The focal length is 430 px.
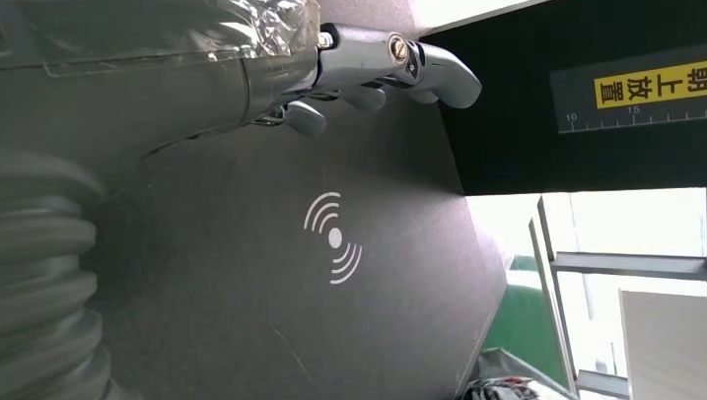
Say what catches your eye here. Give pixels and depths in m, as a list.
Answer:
- yellow label (686, 78): 0.247 m

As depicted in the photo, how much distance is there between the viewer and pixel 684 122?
0.259 m

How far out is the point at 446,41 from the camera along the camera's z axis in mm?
320

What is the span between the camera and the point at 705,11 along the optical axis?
22.8cm

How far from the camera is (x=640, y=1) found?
0.241 meters

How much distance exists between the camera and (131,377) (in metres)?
0.150

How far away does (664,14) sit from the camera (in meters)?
0.238

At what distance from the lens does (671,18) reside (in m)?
0.237

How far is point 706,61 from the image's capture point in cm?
23.8
